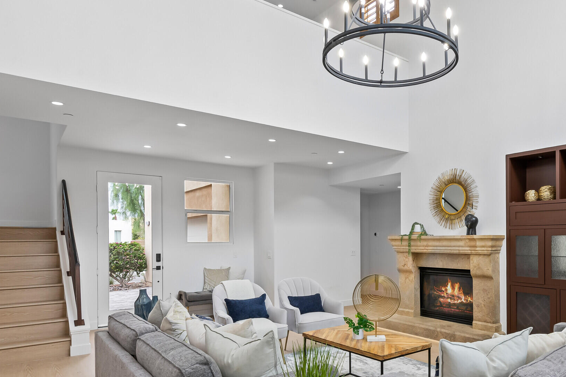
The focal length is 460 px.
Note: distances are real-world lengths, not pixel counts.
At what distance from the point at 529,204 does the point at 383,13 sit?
9.97ft

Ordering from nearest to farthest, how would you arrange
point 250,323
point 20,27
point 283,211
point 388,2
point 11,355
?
1. point 250,323
2. point 20,27
3. point 11,355
4. point 388,2
5. point 283,211

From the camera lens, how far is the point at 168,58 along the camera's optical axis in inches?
179

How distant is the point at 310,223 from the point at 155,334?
535 centimetres

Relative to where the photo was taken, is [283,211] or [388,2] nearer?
[388,2]

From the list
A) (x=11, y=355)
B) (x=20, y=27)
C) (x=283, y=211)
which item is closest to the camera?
(x=20, y=27)

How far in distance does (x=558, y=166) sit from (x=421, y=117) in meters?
2.16

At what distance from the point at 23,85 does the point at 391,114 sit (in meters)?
4.00

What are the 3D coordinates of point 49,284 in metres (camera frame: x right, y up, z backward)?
(-2.69, -1.19, -5.98)

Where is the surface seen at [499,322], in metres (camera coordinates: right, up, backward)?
(2.51, -1.54, -4.77)

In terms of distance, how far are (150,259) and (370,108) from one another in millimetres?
3920

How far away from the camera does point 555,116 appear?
4.47 metres

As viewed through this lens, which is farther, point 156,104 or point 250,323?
point 156,104

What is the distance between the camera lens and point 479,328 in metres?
4.85

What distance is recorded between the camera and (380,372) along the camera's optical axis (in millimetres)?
3754

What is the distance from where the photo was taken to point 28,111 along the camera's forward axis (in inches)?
197

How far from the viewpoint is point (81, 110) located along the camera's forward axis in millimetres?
4883

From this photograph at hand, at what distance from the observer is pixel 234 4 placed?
498 cm

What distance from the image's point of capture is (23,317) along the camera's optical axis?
17.7 ft

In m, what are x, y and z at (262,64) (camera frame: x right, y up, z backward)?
(-0.15, 1.26, -5.09)

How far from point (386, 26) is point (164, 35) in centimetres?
263

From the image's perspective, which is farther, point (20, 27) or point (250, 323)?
point (20, 27)

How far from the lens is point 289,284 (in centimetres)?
563
